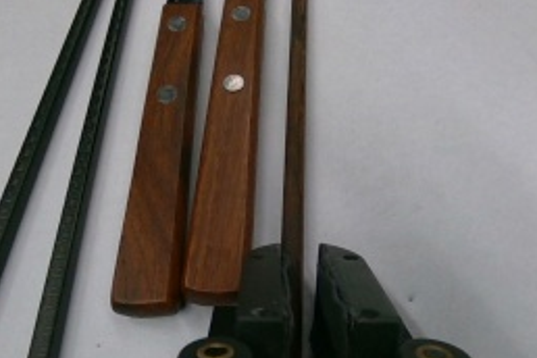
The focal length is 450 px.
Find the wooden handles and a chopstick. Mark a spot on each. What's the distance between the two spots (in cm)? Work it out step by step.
Wooden handles: pixel (223, 155), depth ≈ 11.7 cm
Chopstick: pixel (294, 123), depth ≈ 13.1 cm
Difference across the image ≈ 2.3 cm
Depth difference = 13.1 − 11.7 = 1.4 cm
Distance = √(difference across the image² + depth difference²) = √(2.3² + 1.4²) = 2.7 cm
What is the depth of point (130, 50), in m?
0.14
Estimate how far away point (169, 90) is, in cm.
12.6
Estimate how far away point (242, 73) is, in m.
0.13
